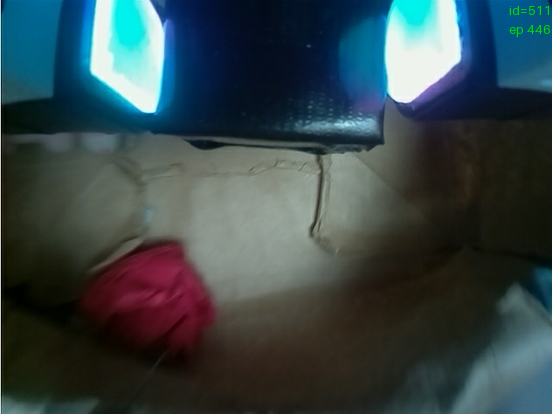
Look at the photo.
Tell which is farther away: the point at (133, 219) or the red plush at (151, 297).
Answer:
The point at (133, 219)
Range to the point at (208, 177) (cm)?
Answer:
16.4 centimetres
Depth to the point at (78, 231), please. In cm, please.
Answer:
14.8 centimetres
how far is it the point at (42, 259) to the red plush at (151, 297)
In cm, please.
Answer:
7.7 centimetres
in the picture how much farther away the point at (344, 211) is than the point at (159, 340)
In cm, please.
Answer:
5.5 centimetres
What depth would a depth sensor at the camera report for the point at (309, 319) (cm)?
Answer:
16.5 centimetres
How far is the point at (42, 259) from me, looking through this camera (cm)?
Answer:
14.3 centimetres
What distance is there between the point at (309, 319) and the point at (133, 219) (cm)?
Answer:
11.5 centimetres
